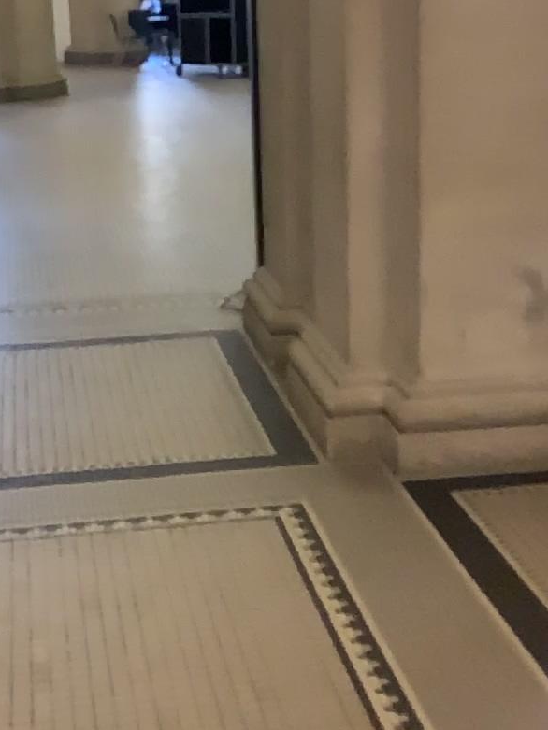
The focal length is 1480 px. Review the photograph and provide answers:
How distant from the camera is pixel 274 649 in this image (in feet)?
11.3

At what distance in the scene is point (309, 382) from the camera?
491 cm

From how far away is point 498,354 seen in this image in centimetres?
454

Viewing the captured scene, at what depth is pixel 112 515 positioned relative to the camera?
4245 mm

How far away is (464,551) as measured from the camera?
398 cm

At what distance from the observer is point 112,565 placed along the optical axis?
3.91m

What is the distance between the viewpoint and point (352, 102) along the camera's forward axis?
4.59 m

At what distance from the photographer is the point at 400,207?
14.5ft
